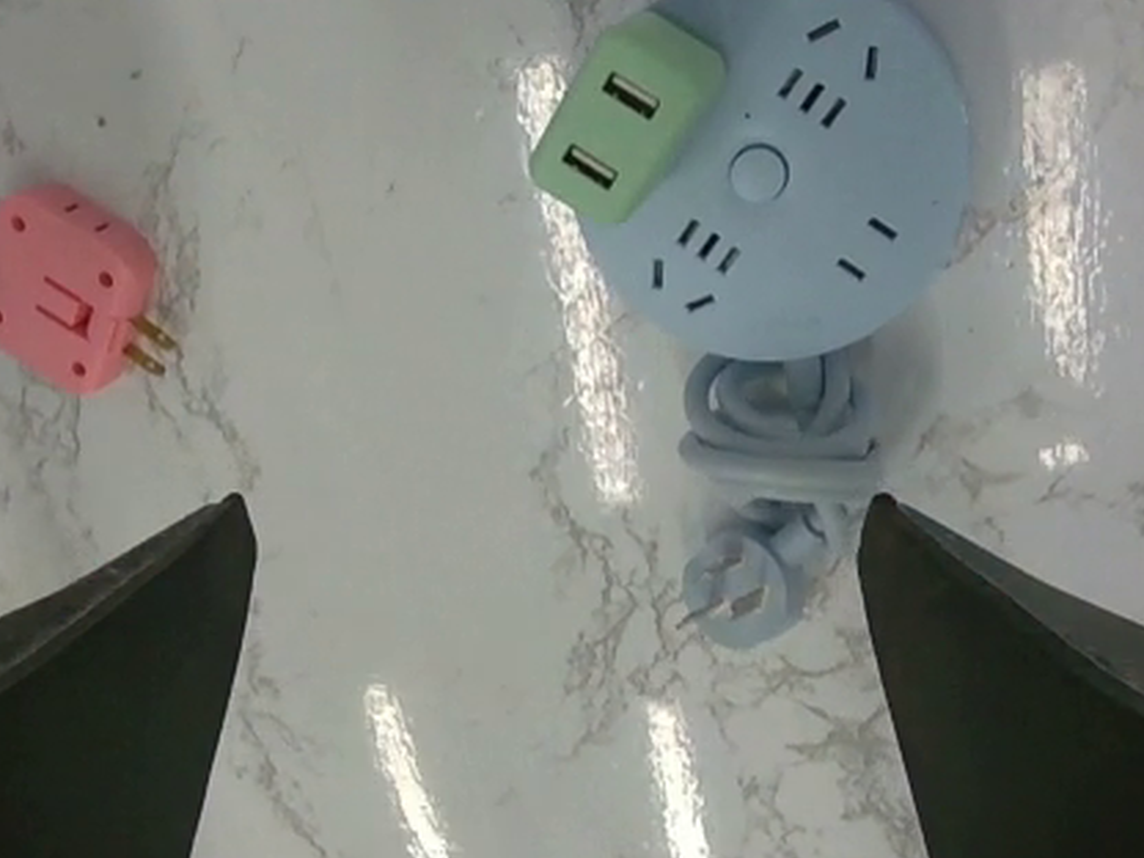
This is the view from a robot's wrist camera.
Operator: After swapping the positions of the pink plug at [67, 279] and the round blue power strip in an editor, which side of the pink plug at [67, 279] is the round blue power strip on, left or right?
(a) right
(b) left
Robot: b
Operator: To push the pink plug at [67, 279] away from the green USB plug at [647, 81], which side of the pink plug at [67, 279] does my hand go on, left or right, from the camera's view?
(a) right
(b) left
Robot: a
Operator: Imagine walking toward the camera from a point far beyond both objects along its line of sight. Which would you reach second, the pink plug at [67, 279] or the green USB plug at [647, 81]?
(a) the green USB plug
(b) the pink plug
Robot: a
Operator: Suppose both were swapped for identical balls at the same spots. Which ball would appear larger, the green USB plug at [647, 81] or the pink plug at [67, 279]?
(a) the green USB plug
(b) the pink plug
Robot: a
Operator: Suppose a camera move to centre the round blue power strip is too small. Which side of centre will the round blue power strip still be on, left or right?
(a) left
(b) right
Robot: b
